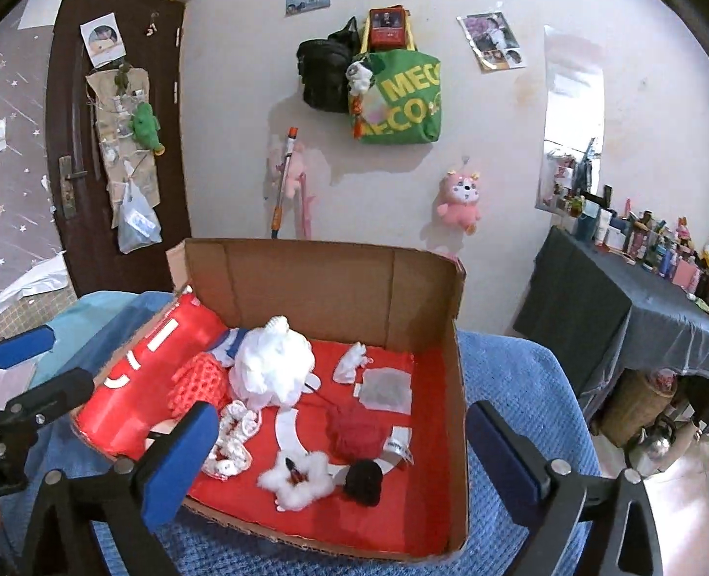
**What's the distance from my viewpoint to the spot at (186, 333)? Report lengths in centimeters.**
It's roughly 34.7 centimeters from the lens.

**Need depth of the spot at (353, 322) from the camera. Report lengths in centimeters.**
Its depth is about 36.4 centimeters.

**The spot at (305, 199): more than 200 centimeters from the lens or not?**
No.

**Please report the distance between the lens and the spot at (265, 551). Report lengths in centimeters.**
I'd say 15.3 centimeters.

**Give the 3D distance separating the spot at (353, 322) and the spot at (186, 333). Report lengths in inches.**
The distance is about 8.7 inches.

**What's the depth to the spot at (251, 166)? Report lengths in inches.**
Close to 50.1 inches.

